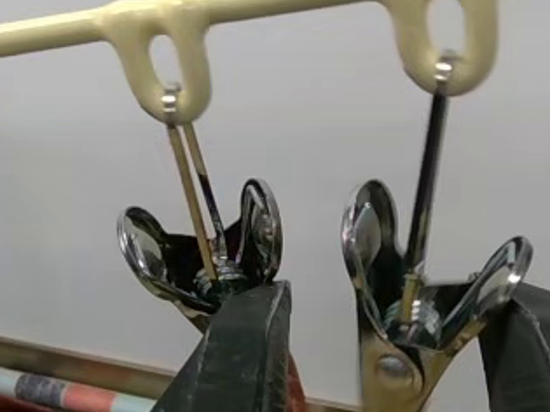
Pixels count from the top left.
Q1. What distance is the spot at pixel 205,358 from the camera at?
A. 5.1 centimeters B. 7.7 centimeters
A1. B. 7.7 centimeters

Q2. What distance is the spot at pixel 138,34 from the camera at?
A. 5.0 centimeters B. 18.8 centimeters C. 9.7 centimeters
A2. C. 9.7 centimeters

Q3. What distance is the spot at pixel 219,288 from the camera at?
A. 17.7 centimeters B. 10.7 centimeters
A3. B. 10.7 centimeters

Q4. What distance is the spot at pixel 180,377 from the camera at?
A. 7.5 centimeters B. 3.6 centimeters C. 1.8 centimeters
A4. A. 7.5 centimeters

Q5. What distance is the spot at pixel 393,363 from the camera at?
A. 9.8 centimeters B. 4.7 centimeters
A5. A. 9.8 centimeters

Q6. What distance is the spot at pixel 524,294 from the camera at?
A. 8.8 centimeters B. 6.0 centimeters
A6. A. 8.8 centimeters

